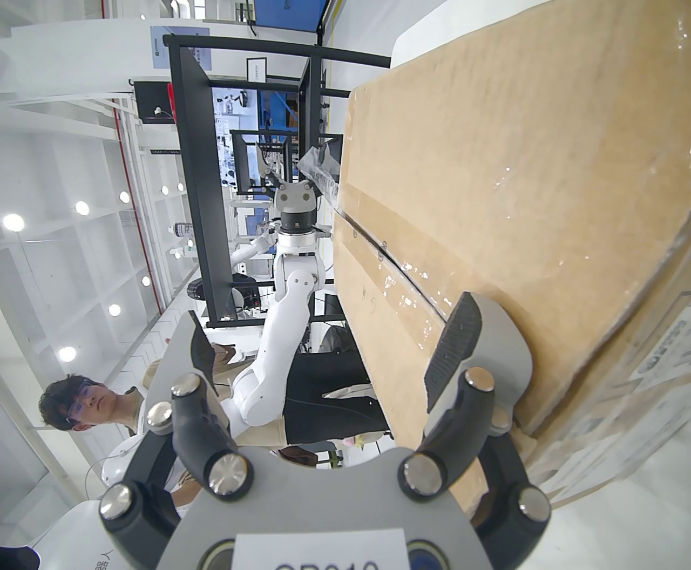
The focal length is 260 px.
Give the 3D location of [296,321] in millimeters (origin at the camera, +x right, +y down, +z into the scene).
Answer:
(-83, 81, 522)

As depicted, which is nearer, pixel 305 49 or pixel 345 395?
pixel 305 49

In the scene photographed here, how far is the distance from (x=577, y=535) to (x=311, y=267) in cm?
48.0

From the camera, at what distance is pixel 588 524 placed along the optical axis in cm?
20.1

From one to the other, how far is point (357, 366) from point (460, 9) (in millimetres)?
986

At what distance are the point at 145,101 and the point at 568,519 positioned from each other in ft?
13.267

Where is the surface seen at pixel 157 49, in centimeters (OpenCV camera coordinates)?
(-191.9, -248.0, 257.8)

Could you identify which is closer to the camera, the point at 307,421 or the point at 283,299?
the point at 283,299

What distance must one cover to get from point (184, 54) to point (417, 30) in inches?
21.81

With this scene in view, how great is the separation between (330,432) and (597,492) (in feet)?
2.540

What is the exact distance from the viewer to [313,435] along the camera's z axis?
85.1 centimetres

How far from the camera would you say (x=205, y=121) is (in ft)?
2.539

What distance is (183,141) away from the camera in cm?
64.9

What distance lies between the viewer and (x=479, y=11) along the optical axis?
29.0 centimetres

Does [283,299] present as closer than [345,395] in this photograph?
Yes

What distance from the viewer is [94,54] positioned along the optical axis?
2.482 m

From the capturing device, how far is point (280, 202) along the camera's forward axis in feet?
1.545

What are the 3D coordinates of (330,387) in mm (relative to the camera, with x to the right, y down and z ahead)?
(-27, 392, 960)

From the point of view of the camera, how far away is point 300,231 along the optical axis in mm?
492

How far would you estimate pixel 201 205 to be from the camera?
71.1 cm

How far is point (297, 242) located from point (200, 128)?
0.532m
